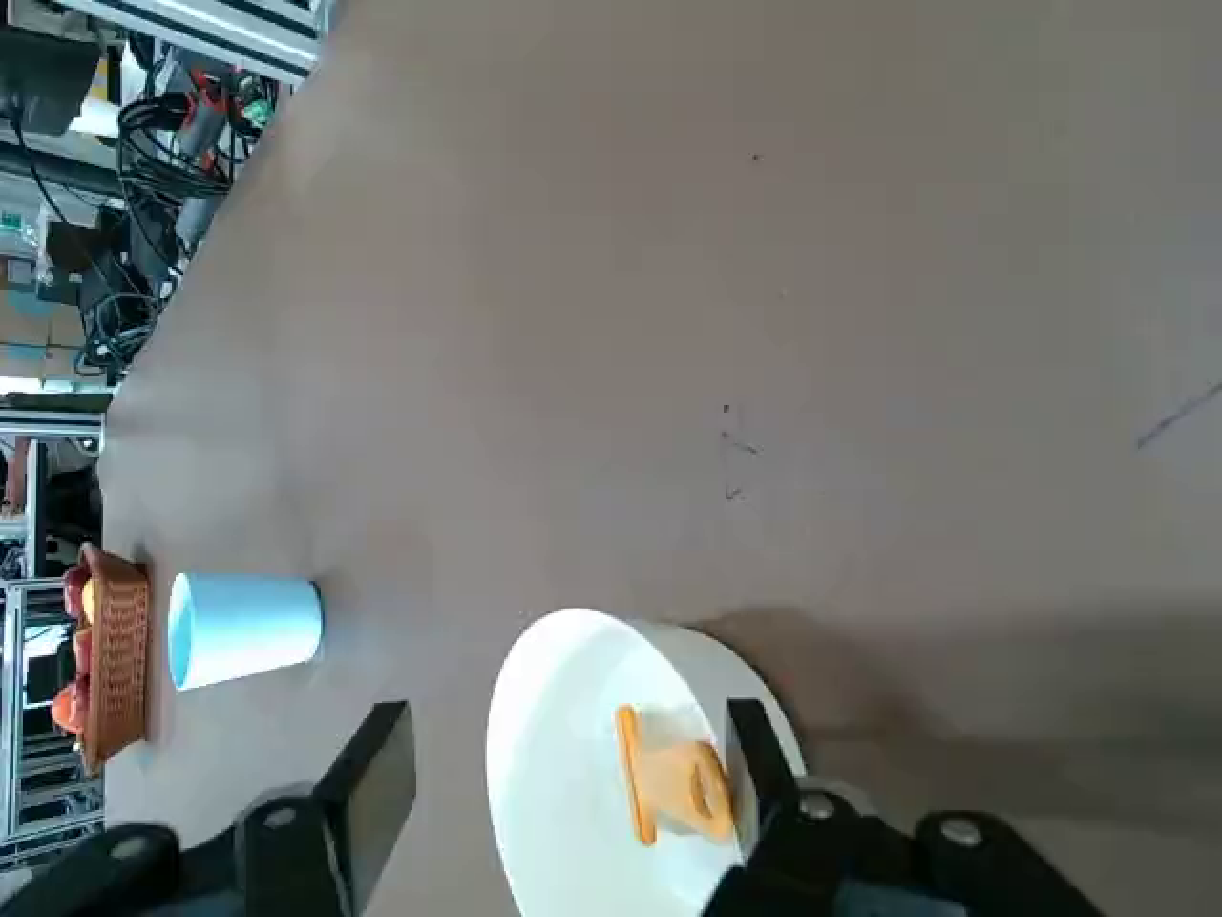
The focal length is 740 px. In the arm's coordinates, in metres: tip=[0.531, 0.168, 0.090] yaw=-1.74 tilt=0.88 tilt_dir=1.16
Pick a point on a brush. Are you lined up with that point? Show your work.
Brush: pixel (669, 776)
Where the gripper would land if lowered straight down: (826, 661)
Offset right in the picture ~ -0.040 m
Offset up in the picture ~ -0.038 m
Picture right, in the arm's axes = (cos(yaw), sin(yaw)) = (cos(-1.74), sin(-1.74)) = (-0.168, -0.986)
Picture up, in the arm's axes = (-sin(yaw), cos(yaw)) = (0.986, -0.168)
Move = offset right * picture right + offset up * picture up = -0.040 * (-0.168, -0.986) + (-0.038) * (0.986, -0.168) = (-0.031, 0.046) m
Goal = tip + move = (0.531, 0.168) + (-0.031, 0.046) = (0.500, 0.214) m
Distance to move = sqrt((-0.031)**2 + 0.046**2) = 0.055 m
Lined up (within 0.02 m)? 0.055 >= 0.02, so no
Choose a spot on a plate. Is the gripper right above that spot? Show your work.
Plate: pixel (575, 746)
Where the gripper would land if lowered straight down: (826, 661)
Offset right in the picture ~ -0.091 m
Offset up in the picture ~ -0.042 m
Picture right, in the arm's axes = (cos(yaw), sin(yaw)) = (cos(-1.74), sin(-1.74)) = (-0.168, -0.986)
Picture up, in the arm's axes = (-sin(yaw), cos(yaw)) = (0.986, -0.168)
Move = offset right * picture right + offset up * picture up = -0.091 * (-0.168, -0.986) + (-0.042) * (0.986, -0.168) = (-0.026, 0.097) m
Goal = tip + move = (0.531, 0.168) + (-0.026, 0.097) = (0.505, 0.265) m
Distance to move = sqrt((-0.026)**2 + 0.097**2) = 0.100 m
Lined up (within 0.02 m)? 0.100 >= 0.02, so no
